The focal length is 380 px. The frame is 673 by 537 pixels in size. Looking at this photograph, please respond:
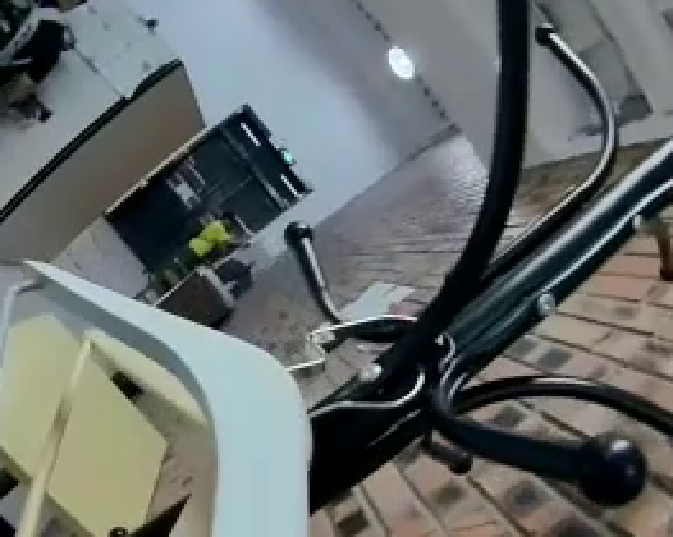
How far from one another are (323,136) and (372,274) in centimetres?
368.1

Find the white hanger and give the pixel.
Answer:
(252,469)

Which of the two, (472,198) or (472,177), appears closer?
(472,198)

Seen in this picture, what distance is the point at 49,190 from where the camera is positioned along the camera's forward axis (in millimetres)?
2111

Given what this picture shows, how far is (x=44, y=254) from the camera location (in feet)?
8.597

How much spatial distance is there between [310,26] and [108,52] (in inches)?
130.80

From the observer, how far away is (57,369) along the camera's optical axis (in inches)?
34.37

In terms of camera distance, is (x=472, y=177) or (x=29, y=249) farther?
(x=29, y=249)

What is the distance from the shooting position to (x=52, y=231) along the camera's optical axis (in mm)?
2474

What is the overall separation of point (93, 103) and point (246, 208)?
269.2 centimetres

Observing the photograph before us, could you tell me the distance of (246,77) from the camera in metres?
4.554

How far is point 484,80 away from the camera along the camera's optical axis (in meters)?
1.501

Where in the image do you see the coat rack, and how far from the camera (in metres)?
(528, 277), 0.205 metres

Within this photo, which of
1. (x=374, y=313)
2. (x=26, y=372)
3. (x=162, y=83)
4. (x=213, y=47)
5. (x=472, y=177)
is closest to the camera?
(x=26, y=372)

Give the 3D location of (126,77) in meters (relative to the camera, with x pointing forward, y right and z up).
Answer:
(2.086, -1.167, 1.198)

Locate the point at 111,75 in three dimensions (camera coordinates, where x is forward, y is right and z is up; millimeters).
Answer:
(2063, -1258, 1228)

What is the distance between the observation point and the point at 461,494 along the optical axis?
0.385 meters

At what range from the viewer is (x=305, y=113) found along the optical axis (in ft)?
15.535

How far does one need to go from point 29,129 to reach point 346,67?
3824 mm
